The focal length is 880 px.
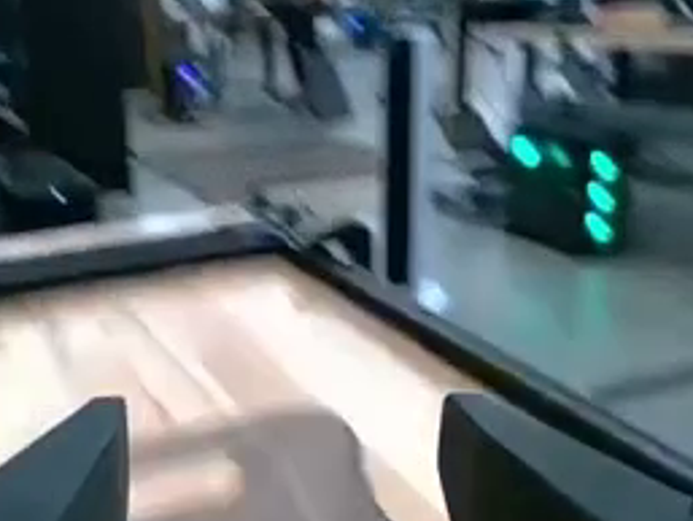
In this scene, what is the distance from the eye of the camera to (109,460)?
0.282 ft

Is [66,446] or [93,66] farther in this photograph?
[93,66]

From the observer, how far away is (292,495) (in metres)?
0.33

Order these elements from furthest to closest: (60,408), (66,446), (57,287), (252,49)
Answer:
(252,49) → (57,287) → (60,408) → (66,446)

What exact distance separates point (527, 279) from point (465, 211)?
2.893ft

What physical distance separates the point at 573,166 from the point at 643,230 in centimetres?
55.2

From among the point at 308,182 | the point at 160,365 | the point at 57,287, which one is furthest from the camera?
the point at 308,182

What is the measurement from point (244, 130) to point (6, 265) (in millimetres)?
4406

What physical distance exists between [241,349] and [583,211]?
3.31 metres

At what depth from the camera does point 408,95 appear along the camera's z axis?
10.183 feet

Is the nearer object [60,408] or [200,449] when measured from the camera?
[200,449]

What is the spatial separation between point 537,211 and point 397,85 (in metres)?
1.07

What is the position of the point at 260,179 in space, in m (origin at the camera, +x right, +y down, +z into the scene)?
(-0.422, -0.384, 4.161)

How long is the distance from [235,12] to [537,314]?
296.5 cm

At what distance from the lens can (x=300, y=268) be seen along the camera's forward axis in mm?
785

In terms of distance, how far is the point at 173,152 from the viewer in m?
4.68

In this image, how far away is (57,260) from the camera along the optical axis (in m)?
0.77

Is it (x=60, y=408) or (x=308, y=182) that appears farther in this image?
(x=308, y=182)

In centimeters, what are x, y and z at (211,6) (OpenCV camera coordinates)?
(-81.4, -151.0, 518.3)

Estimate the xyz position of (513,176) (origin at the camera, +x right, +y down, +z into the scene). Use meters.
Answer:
(0.694, -0.356, 3.930)

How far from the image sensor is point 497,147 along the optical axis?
437.5 cm

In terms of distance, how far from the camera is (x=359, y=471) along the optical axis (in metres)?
0.33

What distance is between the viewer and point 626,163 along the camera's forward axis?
12.244 ft
